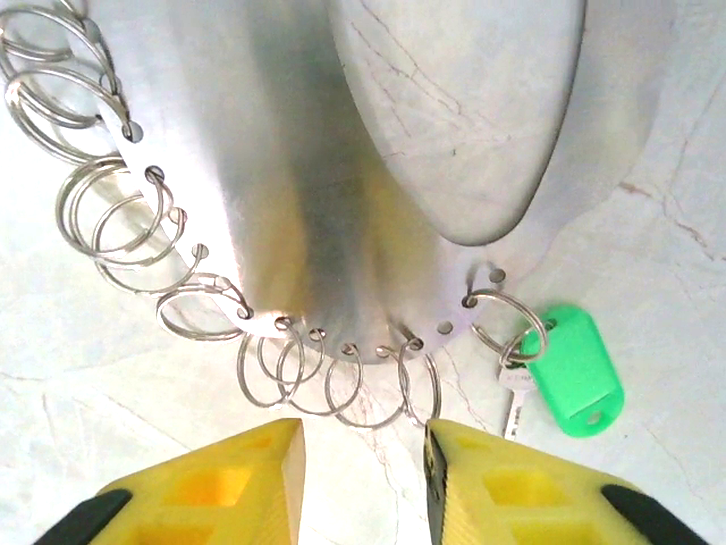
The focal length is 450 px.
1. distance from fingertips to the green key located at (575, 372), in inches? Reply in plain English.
Distance from the fingertips to the green key located at (575, 372): 2.7 in.
